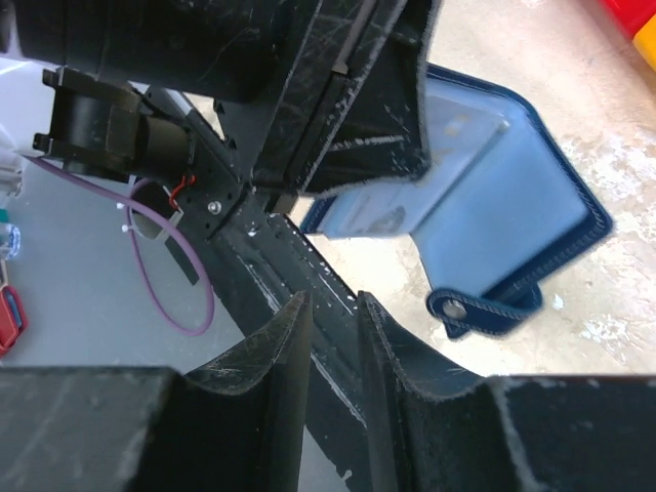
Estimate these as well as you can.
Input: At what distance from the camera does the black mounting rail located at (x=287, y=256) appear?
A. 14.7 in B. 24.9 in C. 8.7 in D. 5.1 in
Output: A
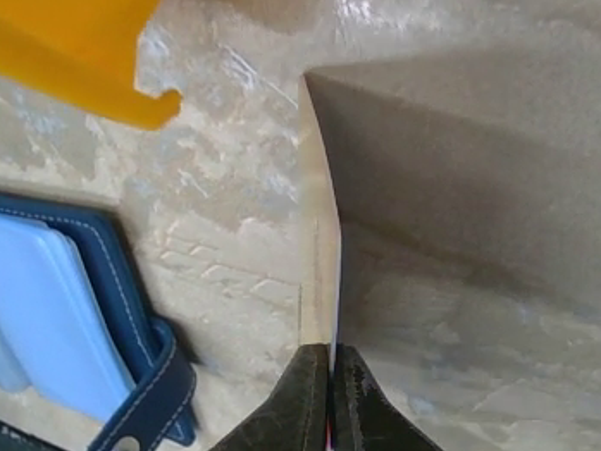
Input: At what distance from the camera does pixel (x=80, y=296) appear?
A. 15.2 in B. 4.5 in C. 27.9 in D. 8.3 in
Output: D
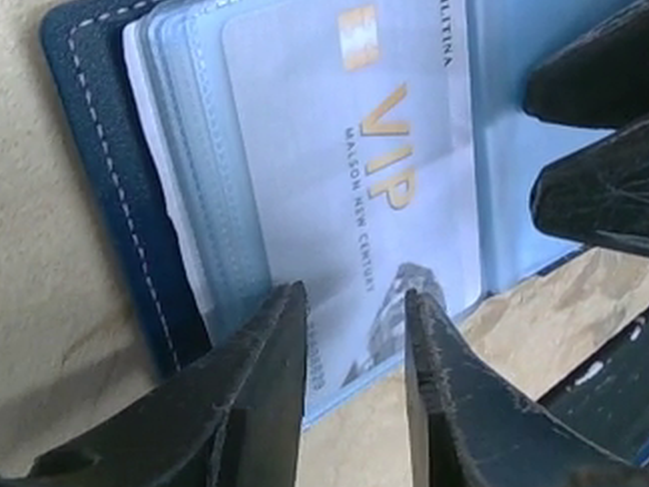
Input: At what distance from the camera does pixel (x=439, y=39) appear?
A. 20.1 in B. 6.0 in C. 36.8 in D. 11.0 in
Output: B
